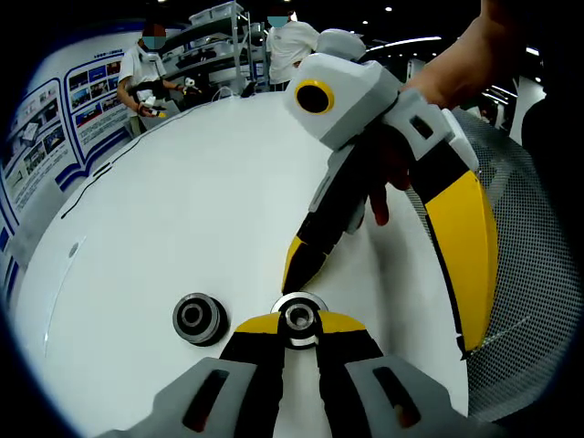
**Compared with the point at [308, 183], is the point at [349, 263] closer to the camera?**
yes

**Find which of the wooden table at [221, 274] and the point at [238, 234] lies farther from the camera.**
can't see any wooden table

